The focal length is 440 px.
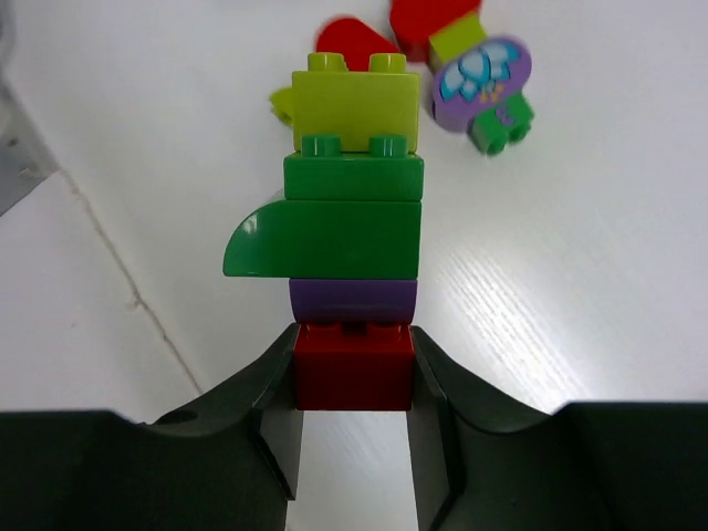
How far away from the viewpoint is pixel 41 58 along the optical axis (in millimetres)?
350

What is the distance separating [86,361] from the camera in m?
0.336

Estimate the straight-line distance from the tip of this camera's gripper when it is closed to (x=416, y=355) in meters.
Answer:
0.040

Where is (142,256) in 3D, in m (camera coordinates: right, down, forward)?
(-0.170, -0.011, 0.335)

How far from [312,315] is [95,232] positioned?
0.980 feet

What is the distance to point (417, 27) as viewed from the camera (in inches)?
10.78

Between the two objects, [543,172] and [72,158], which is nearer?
[543,172]

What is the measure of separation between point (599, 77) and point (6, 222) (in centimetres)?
45.9

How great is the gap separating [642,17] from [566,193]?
12.5 cm

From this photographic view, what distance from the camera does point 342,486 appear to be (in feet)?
1.014

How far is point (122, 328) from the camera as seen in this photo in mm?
332

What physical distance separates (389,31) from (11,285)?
0.355 metres

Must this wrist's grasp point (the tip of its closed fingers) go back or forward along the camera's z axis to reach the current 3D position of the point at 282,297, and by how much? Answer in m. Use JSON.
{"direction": "forward", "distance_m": 0.168}

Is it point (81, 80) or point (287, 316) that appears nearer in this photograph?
point (287, 316)

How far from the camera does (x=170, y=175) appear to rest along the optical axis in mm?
332

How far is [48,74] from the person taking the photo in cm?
34.9

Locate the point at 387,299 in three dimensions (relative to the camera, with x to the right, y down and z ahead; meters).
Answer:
(0.006, 0.007, 0.110)

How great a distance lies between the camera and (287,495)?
0.100 m

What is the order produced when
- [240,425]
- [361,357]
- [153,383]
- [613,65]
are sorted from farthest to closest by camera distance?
[153,383], [613,65], [361,357], [240,425]

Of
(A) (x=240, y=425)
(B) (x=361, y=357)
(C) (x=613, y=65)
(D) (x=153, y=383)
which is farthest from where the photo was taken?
(D) (x=153, y=383)

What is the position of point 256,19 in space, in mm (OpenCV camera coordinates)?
(-79, -188, 323)

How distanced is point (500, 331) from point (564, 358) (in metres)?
0.045

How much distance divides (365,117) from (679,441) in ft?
0.305

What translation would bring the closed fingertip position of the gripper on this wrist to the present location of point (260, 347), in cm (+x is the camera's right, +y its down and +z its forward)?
(-7.2, 3.5, 17.1)

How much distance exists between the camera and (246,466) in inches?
2.45

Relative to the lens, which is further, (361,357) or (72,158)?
(72,158)

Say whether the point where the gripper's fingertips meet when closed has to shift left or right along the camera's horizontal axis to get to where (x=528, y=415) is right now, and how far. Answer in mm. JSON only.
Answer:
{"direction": "right", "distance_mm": 31}
